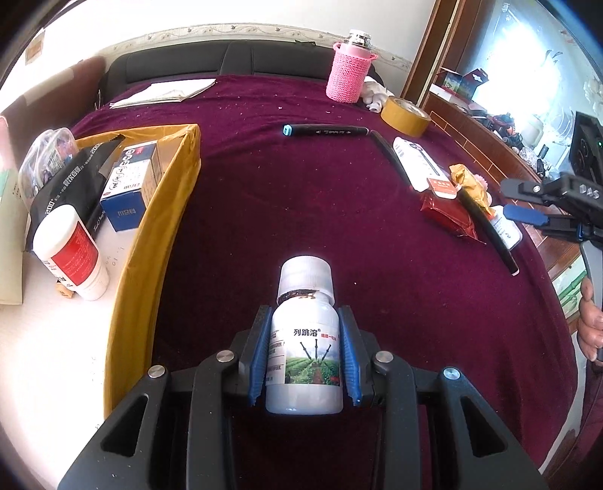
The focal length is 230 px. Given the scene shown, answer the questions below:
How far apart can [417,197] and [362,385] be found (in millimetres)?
235

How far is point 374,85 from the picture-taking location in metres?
0.43

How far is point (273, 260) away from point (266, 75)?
1.36 metres

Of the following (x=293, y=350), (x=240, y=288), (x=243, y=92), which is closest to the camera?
(x=293, y=350)

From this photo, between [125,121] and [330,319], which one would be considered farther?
[125,121]

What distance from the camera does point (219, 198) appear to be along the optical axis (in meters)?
0.17

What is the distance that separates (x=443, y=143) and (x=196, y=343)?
589 millimetres

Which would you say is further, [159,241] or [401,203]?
[401,203]

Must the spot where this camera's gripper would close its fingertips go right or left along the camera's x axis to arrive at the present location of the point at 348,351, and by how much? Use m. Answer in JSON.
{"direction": "right", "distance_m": 0.018}

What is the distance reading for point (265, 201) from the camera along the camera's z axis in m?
0.18

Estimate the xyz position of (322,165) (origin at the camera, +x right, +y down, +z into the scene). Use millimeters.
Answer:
(21, -95, 232)

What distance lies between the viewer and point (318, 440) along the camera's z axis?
89 mm

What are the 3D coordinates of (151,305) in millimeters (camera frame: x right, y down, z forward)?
(-77, 25, 98)

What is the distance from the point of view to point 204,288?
127mm

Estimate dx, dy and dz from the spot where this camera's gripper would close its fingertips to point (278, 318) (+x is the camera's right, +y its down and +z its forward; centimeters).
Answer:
(-1.1, -0.6, -2.7)

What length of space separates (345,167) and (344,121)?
0.558 ft

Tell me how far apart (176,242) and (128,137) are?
0.427 ft

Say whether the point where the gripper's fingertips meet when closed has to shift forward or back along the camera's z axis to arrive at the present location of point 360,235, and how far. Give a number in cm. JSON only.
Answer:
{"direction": "forward", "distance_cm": 5.0}

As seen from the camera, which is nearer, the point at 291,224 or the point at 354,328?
the point at 354,328

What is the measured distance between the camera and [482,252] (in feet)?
0.69

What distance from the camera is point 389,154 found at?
0.913 feet

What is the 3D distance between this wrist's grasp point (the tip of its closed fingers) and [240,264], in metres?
0.05

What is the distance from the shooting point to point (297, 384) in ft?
0.26

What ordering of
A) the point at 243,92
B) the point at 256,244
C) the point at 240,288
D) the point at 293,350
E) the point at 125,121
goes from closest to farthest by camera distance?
the point at 293,350
the point at 240,288
the point at 256,244
the point at 125,121
the point at 243,92

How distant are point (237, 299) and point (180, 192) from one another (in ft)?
0.28

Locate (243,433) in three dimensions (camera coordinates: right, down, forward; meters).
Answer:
(-0.029, 0.086, 0.085)

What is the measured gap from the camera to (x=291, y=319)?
100 millimetres
